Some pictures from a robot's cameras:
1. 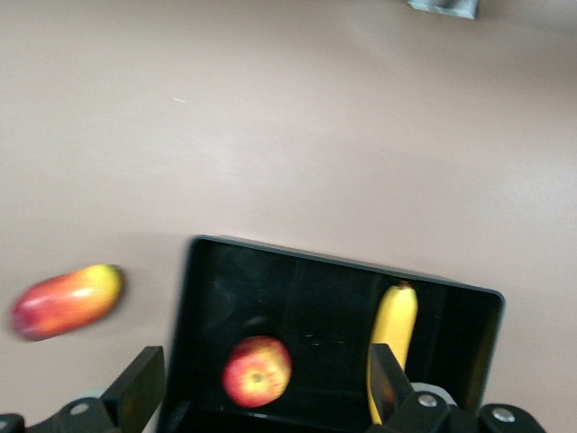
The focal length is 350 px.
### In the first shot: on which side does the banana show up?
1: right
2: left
1

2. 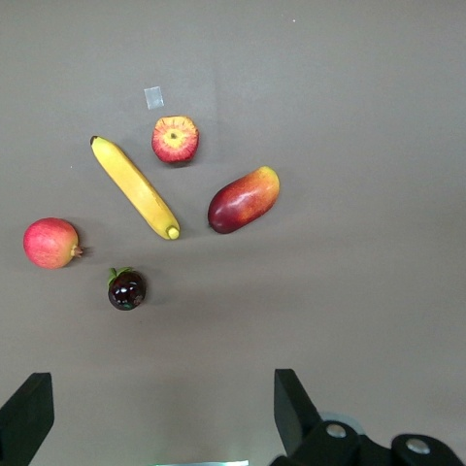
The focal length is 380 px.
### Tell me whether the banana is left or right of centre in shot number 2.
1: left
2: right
1

